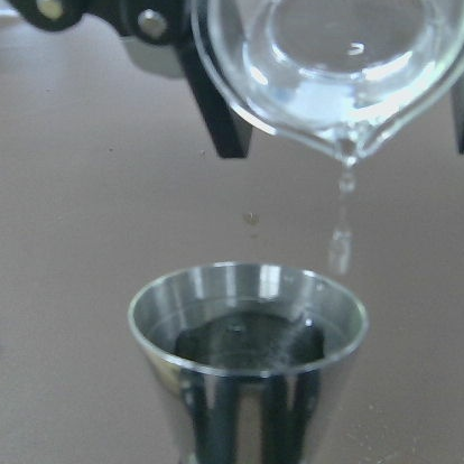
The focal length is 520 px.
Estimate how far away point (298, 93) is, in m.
0.110
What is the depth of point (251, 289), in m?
0.126
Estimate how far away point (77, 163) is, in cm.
51.6
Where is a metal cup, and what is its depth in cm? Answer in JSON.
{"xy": [248, 345], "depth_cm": 12.1}
